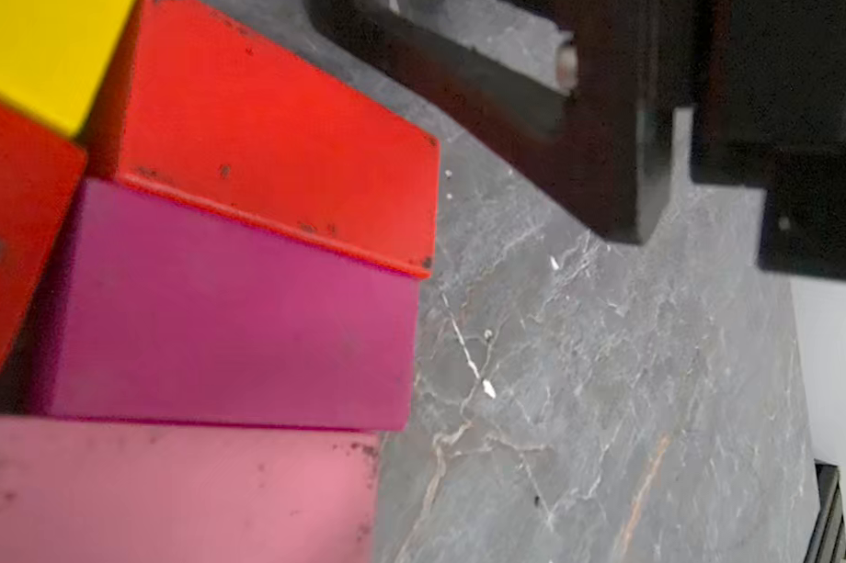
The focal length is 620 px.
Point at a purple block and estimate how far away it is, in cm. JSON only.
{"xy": [208, 320], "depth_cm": 9.0}
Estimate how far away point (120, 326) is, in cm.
8.1
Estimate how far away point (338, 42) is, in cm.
12.2
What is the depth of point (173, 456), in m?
0.085
